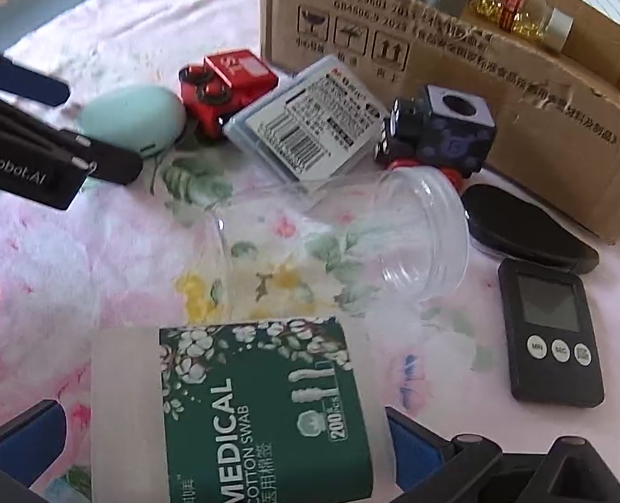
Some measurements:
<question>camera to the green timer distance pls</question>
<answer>No green timer in view, so I can't say.</answer>
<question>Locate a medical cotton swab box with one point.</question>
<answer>(236, 428)</answer>
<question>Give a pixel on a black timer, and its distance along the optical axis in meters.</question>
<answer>(553, 333), 0.195 m</answer>
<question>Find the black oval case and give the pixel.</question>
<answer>(527, 232)</answer>
